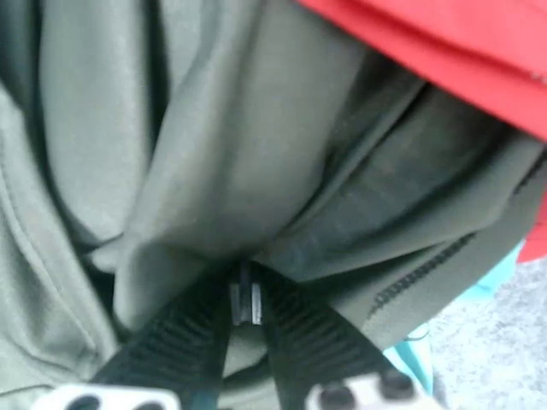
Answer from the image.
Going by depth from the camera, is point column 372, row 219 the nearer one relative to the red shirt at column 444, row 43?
no
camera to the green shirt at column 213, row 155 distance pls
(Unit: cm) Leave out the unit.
8.6
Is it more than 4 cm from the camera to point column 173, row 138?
yes
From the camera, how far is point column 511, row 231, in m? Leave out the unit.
0.104
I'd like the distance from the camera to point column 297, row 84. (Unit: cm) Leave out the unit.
8.1
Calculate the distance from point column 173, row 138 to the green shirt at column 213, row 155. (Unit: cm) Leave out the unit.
0.9
